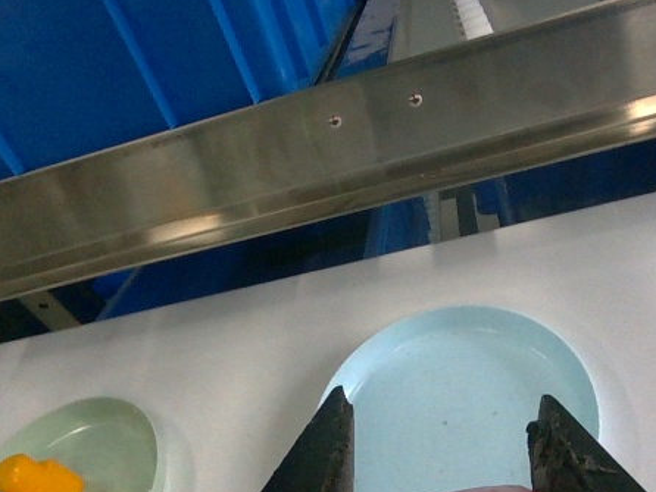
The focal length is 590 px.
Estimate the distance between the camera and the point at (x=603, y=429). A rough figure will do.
About 13 inches.

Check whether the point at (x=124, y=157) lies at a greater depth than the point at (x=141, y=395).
No.

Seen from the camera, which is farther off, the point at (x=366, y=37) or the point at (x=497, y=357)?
The point at (x=366, y=37).

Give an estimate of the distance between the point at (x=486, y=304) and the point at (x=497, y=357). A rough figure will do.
About 2 inches.

